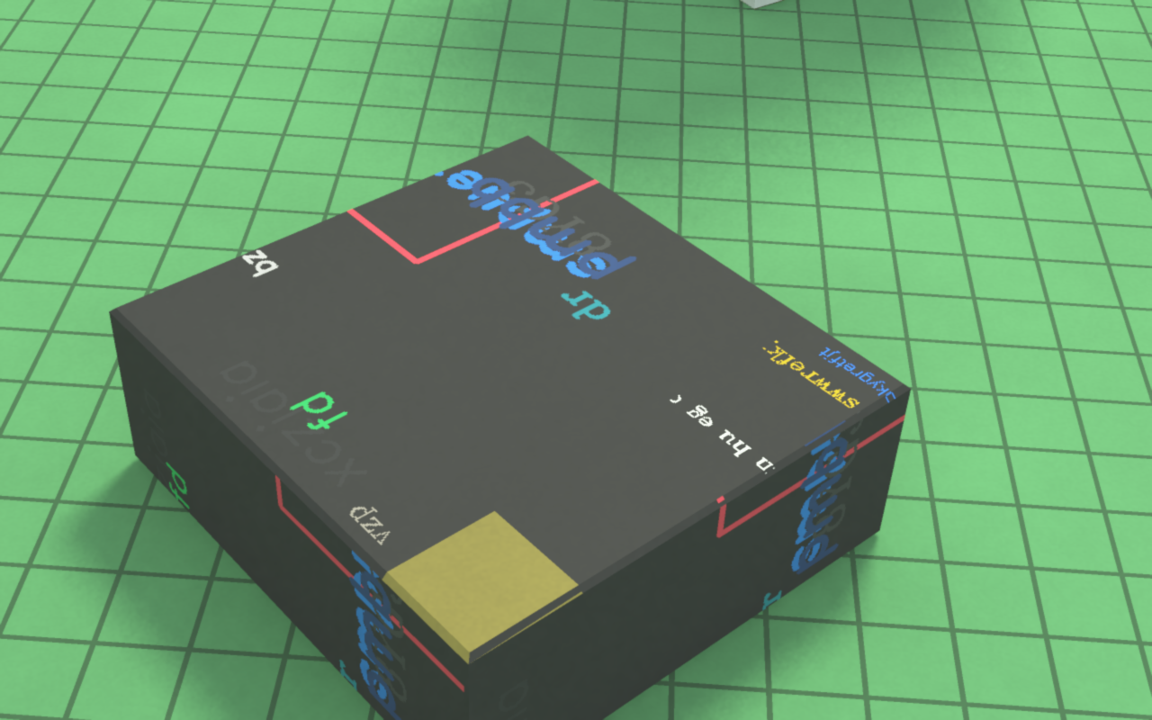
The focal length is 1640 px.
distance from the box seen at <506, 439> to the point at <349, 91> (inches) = 6
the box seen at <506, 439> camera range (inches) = 9
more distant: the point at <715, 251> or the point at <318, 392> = point at <715, 251>
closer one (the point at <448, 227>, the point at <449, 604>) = point at <449, 604>
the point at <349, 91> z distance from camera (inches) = 13
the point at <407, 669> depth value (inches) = 8
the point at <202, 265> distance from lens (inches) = 12
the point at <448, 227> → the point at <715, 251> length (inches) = 3
